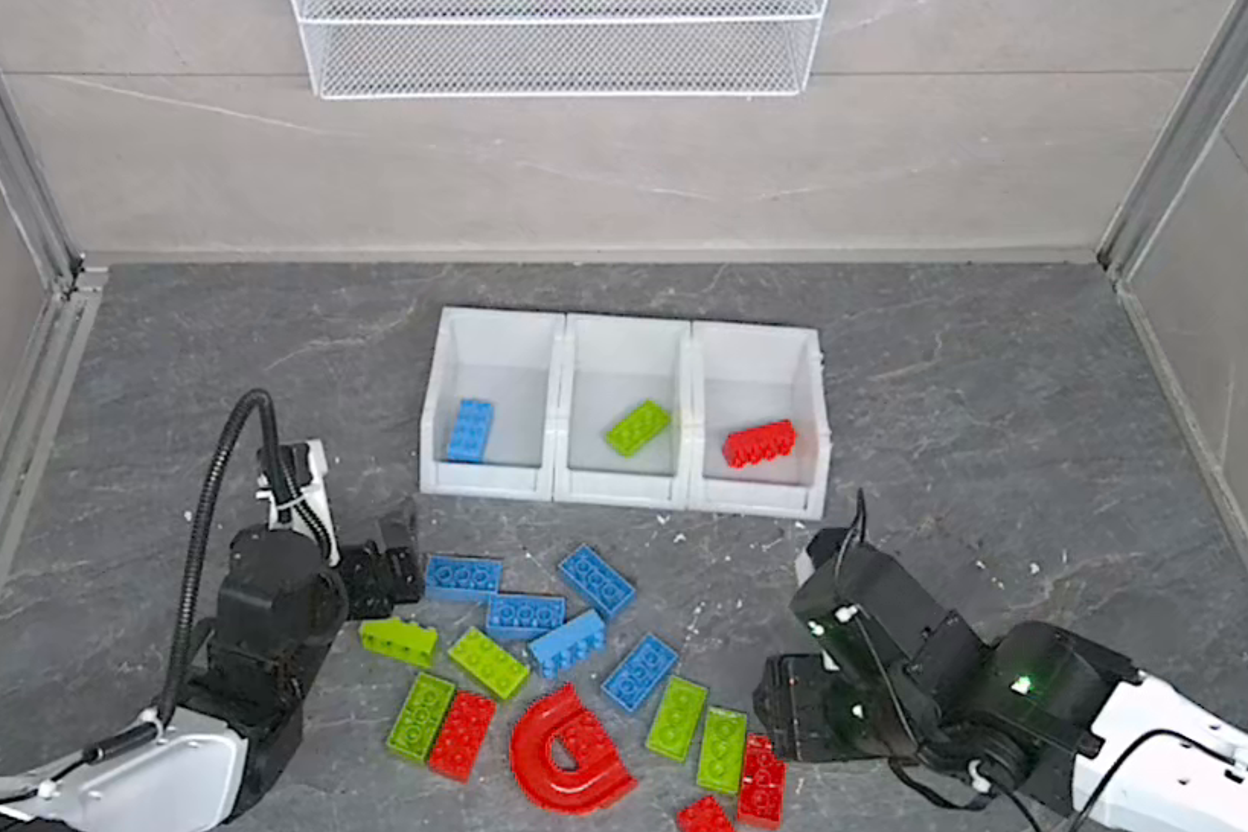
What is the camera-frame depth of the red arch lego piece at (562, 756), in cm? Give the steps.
Opposite edges: (525, 702), (598, 811)
Physical size ~ 9.9 cm
Size in pixels = sqrt((598 - 525)**2 + (811 - 702)**2) = 131 px
Focal length ~ 1110 px
Depth = focal length * physical size / size in pixels = 1110 * 9.9 / 131 = 83.9 cm
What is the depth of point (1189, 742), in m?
0.493
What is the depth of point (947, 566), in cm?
99.4
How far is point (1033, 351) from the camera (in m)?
1.160
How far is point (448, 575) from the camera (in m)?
0.963
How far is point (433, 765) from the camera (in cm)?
86.9
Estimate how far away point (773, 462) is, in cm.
105.3
